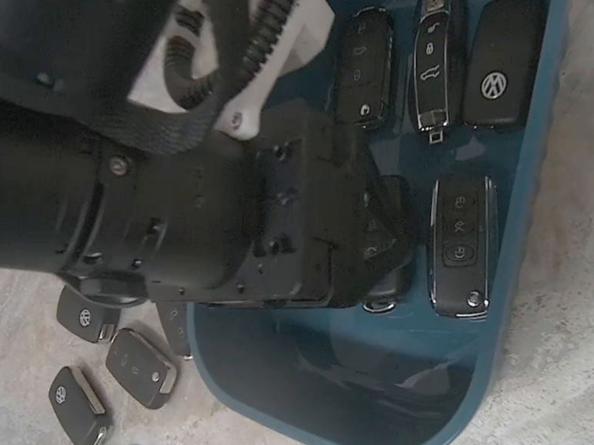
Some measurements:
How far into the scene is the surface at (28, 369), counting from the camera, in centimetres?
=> 50.2 centimetres
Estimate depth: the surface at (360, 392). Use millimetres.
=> 275 millimetres
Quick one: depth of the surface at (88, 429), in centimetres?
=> 41.1 centimetres
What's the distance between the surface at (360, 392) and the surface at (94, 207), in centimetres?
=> 16.8 centimetres
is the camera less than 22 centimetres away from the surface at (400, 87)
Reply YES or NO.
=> NO
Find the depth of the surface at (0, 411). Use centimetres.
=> 51.8 centimetres
